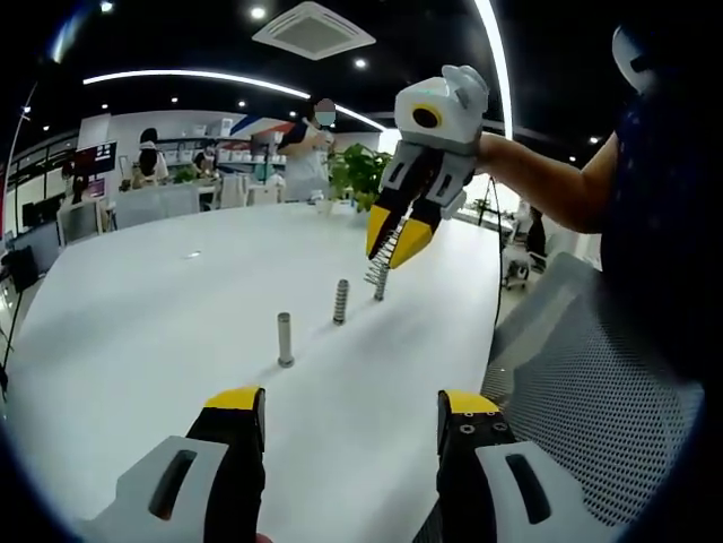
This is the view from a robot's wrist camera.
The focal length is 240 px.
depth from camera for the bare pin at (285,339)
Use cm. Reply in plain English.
Its depth is about 20.9 centimeters.
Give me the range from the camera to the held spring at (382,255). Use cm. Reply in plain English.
I'd say 22.0 centimeters.
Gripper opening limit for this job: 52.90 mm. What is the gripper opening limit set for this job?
52.90 mm
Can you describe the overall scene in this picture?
A large white table stands in a busy office with a black ceiling and strip lights. A hand-held gripper is working with a spring at one of a row of small upright posts, while the camera's own gripper jaws show at the bottom. People, desks and shelves fill the background.
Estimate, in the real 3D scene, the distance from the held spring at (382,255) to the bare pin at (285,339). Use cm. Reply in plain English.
The distance is about 11.9 centimeters.
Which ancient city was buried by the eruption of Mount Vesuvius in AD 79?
Pompeii
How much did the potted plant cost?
The photo can't tell us what the plant cost.
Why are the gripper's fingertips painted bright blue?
They're yellow, not blue.
